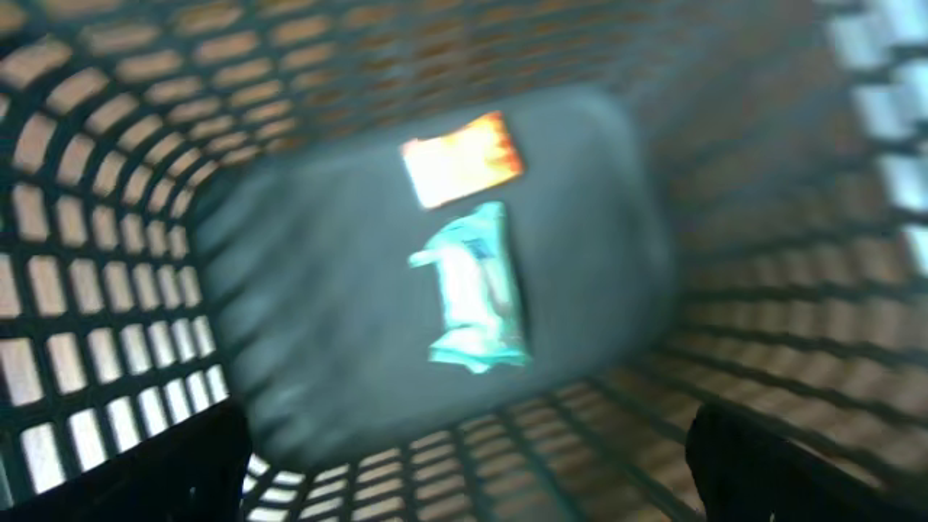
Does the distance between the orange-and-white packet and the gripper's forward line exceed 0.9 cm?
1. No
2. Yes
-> 2
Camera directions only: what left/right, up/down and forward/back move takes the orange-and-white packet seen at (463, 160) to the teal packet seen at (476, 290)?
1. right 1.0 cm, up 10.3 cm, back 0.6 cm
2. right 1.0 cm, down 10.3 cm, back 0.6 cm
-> 2
